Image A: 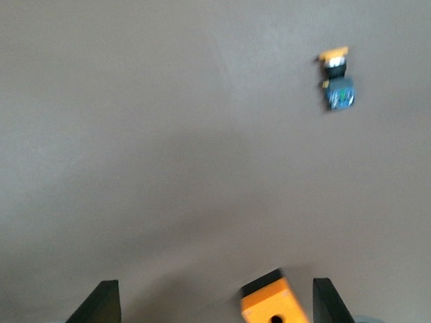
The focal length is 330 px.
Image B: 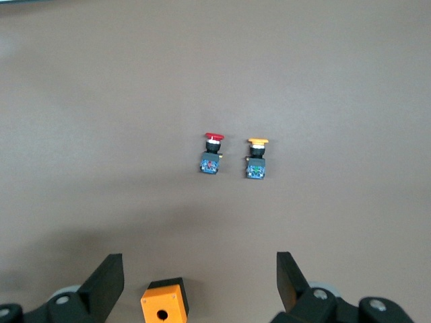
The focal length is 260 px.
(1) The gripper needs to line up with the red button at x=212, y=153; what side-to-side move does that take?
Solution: Right 0.5 cm.
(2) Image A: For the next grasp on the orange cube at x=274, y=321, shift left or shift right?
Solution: Right.
